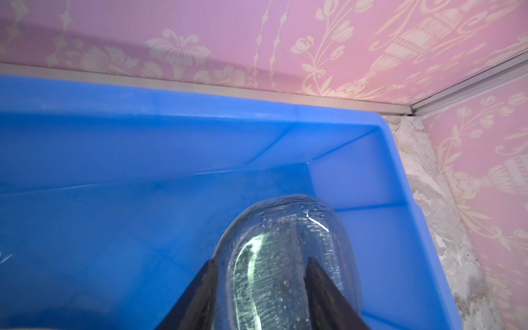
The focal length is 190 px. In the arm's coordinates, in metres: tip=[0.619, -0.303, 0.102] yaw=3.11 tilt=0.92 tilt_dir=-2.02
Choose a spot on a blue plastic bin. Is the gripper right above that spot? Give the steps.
Blue plastic bin: at (120, 223)
Going straight down, the gripper lands at: (229, 256)
Offset right in the picture ≈ -0.075 m
Offset up in the picture ≈ 0.021 m
Picture right, in the arm's axes = (cos(yaw), sin(yaw)) = (cos(3.11), sin(3.11)) = (-1.000, 0.032)
Picture up, in the arm's axes = (-sin(yaw), cos(yaw)) = (-0.032, -1.000)
Move = offset right × picture right + offset up × picture up = -0.075 × (-1.000, 0.032) + 0.021 × (-0.032, -1.000) = (0.074, -0.023) m
New position = tip + move = (0.619, -0.303) + (0.074, -0.023) = (0.693, -0.326) m
Length of the move = √(0.074² + (-0.023)²) = 0.077 m
Lined up (within 0.02 m)? 0.077 ≥ 0.02, so no
